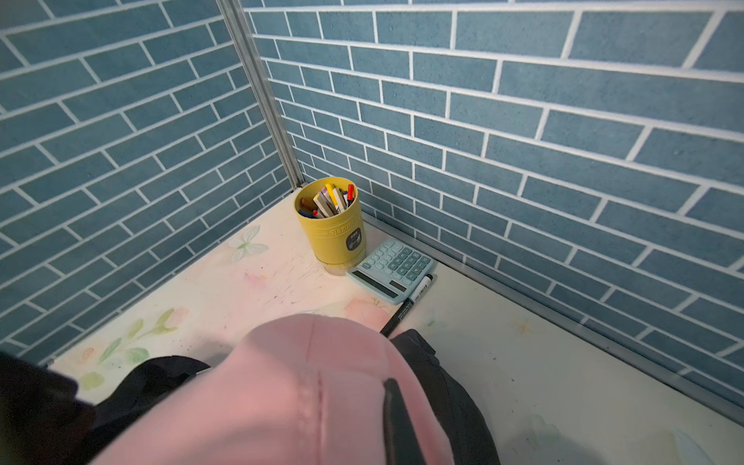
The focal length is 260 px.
### The calculator, left or right of the fingertips, and how much?
About 1.3 inches to the right.

### What is the remaining forward travel for the fingers to reach the calculator?
Roughly 14.9 inches ahead of the tips.

